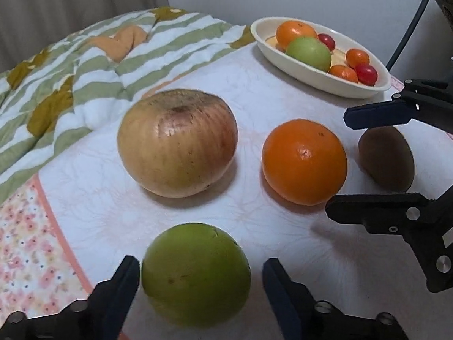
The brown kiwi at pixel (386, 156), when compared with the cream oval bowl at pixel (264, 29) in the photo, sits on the right.
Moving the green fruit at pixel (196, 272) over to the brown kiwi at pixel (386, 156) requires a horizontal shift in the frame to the right.
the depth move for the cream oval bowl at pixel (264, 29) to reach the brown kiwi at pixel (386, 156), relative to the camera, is closer
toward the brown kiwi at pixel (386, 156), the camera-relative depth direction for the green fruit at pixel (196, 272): farther
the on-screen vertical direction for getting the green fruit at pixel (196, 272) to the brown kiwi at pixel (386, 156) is up
